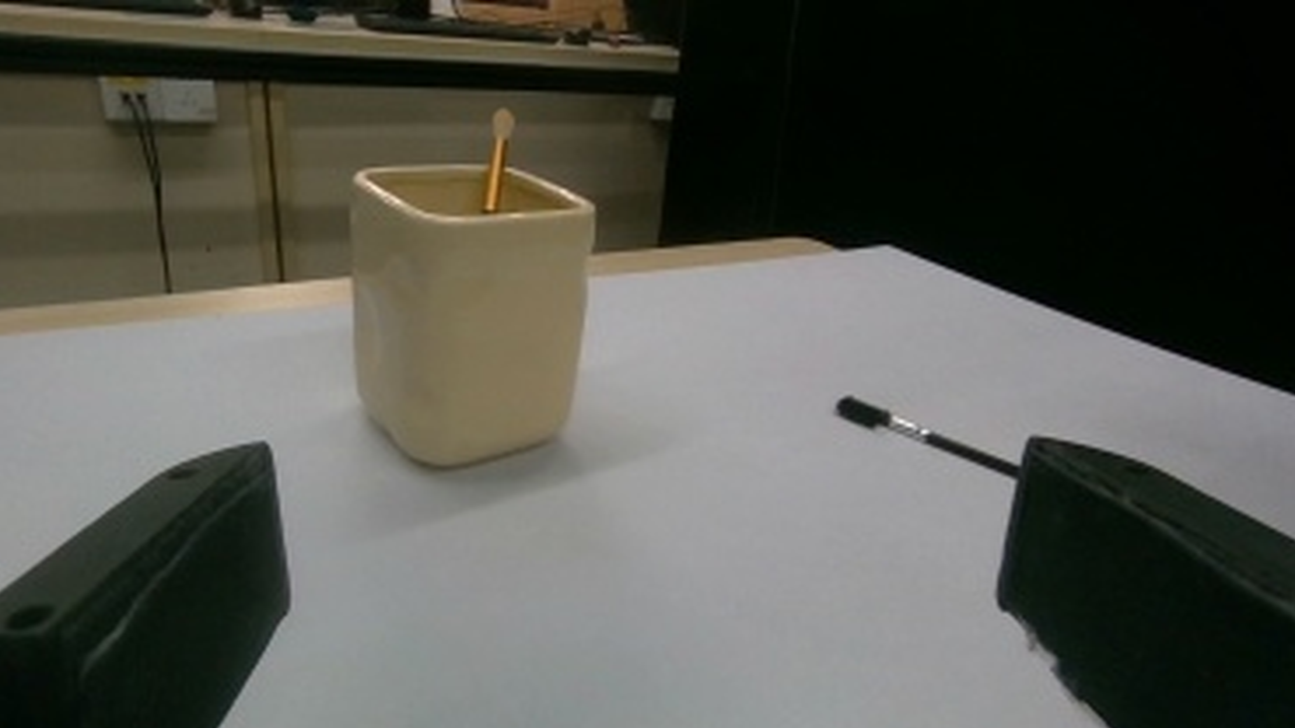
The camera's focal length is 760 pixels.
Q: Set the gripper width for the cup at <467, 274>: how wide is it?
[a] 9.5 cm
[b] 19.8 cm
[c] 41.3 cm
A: a
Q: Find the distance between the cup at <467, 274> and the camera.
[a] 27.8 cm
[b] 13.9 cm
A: a
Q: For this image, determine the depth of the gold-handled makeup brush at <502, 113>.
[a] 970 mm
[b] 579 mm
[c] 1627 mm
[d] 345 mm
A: d
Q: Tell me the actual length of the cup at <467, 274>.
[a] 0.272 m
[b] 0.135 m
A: b
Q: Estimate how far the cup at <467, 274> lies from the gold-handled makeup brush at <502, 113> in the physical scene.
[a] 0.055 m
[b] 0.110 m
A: b
